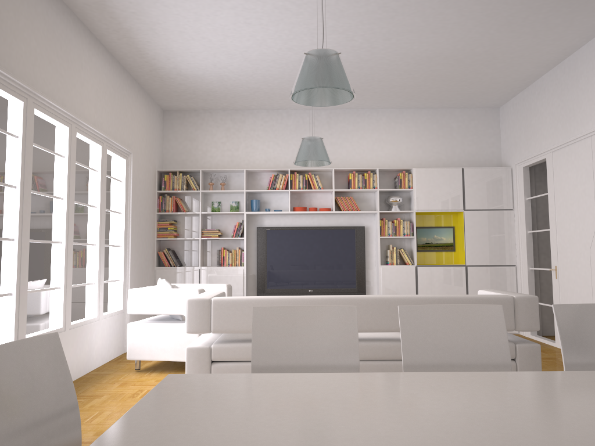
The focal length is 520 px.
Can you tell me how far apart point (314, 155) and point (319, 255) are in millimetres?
2361

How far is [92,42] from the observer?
5.38 meters

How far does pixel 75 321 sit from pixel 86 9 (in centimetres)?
299

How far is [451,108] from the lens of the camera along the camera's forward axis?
8234mm

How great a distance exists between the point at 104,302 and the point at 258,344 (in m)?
4.07

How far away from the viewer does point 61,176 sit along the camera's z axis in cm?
477

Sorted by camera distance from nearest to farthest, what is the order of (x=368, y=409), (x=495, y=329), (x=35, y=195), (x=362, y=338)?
(x=368, y=409) < (x=495, y=329) < (x=362, y=338) < (x=35, y=195)

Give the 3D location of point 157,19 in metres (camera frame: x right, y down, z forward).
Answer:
(-1.38, -1.90, 5.09)

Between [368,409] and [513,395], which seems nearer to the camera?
[368,409]

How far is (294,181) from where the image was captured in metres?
7.82

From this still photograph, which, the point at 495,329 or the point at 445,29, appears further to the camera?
the point at 445,29

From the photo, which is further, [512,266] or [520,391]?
[512,266]

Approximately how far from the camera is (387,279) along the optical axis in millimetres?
7610

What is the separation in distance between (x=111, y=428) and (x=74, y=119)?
165 inches

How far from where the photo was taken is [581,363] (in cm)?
225

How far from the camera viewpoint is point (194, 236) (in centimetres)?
797

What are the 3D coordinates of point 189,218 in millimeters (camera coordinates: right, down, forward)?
(-1673, 100, 7998)

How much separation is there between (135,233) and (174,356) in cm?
221

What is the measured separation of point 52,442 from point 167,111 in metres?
7.31

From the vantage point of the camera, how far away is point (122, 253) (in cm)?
632

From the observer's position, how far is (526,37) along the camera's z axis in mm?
5574

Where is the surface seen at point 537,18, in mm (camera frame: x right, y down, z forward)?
(2390, -1929, 5136)

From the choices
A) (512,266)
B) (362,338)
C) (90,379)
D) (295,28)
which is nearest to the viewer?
(362,338)
